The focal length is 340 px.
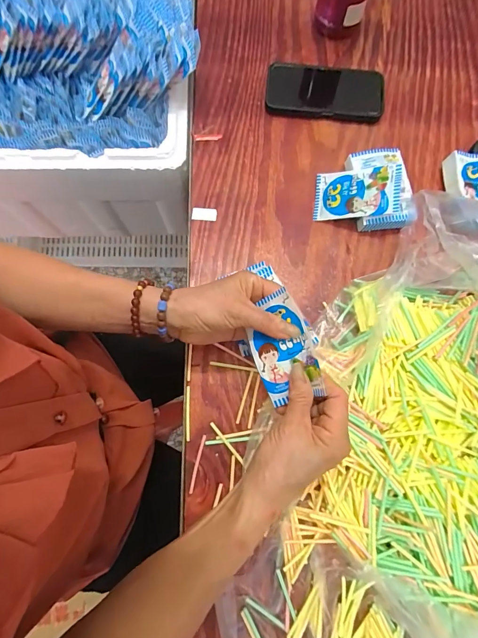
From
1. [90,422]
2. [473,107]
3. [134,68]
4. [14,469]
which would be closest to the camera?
[14,469]

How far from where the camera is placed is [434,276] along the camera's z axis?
0.403 metres

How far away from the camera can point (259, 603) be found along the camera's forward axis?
0.345 m

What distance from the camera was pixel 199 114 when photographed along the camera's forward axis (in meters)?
0.485

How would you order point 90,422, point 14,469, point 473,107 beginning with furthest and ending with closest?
point 473,107, point 90,422, point 14,469

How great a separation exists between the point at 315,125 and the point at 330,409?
0.408 meters

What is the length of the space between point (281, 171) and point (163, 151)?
0.535ft

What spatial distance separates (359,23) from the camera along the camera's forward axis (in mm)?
511

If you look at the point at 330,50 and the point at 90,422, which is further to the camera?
the point at 330,50

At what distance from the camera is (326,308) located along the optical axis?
414 mm

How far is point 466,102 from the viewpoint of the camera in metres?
0.502

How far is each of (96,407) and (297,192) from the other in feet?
1.197

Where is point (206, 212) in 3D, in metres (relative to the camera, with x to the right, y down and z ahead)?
(-0.044, -0.142, 0.450)

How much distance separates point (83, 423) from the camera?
314mm

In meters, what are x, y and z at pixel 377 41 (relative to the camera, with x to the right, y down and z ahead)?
(0.213, -0.426, 0.516)

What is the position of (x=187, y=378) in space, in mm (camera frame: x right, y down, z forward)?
(-61, 71, 400)

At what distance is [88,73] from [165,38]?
141 millimetres

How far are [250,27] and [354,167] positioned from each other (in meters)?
0.300

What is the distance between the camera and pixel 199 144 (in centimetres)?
47.3

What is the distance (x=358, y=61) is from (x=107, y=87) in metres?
0.371

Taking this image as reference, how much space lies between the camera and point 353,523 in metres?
0.342

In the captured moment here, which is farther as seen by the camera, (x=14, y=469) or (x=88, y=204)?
(x=88, y=204)

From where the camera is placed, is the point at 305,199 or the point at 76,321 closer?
the point at 76,321
